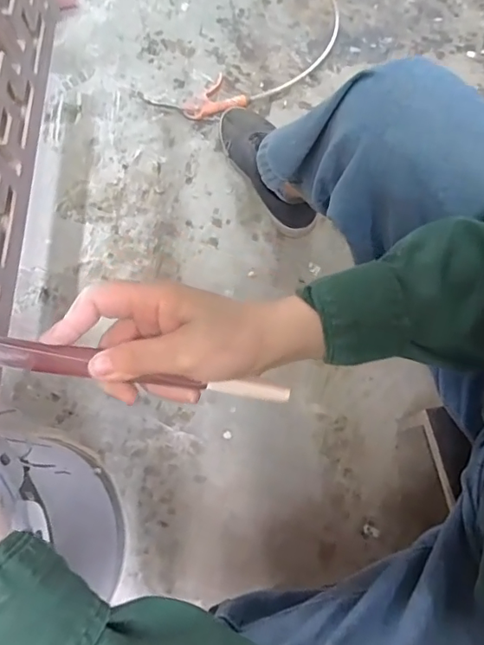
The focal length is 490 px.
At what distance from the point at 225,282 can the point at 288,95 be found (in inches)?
15.75

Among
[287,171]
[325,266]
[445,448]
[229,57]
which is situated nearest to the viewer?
[287,171]

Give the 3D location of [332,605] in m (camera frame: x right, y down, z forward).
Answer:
(0.065, 0.200, 0.373)

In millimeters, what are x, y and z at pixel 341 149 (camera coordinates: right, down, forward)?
(90, -157, 427)

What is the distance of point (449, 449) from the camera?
58.8cm

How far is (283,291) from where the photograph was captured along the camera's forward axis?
31.55 inches

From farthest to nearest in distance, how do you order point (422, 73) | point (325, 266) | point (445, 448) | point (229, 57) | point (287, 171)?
1. point (229, 57)
2. point (325, 266)
3. point (445, 448)
4. point (287, 171)
5. point (422, 73)

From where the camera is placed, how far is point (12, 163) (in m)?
0.401

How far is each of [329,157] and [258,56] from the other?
24.15 inches

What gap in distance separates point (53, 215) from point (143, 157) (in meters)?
0.189

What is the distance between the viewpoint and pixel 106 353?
30.4 cm

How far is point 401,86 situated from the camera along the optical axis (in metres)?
0.363

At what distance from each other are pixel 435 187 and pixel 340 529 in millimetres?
512

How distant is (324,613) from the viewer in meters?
0.364

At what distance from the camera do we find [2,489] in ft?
1.189

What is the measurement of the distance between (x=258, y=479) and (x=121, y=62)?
2.682 ft

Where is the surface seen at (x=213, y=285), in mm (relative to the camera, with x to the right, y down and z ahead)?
(-46, -63, 798)

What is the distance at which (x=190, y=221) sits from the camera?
82.8 centimetres

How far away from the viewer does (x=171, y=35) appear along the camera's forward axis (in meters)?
0.958

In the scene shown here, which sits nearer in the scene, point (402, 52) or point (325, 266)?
point (325, 266)

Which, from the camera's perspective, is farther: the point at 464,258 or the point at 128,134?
the point at 128,134

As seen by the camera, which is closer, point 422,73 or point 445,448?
point 422,73

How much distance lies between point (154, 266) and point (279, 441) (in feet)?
1.114
